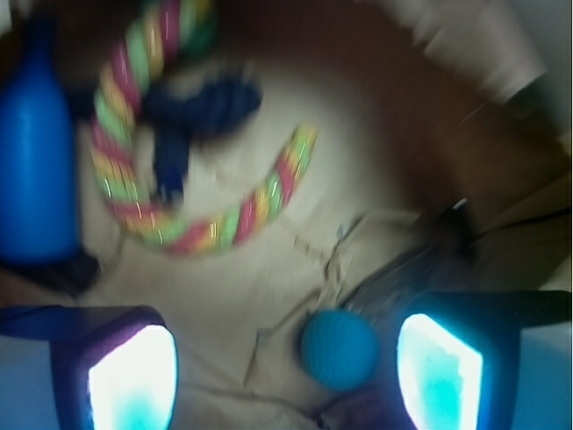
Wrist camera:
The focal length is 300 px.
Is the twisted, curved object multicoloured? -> Yes, it is
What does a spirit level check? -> A spirit level checks whether a surface is perfectly horizontal or vertical.
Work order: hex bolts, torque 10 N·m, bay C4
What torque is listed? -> 10 N·m
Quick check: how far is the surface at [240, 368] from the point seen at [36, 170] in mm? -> about 142 mm
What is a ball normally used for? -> Playing, throwing or bouncing
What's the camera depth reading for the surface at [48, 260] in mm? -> about 123 mm
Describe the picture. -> A blurry view shows a striped twisted curved object, a blue bottle-shaped object, a blue ball and some dark items on a pale brown surface, with two glowing gripper tips at the bottom.
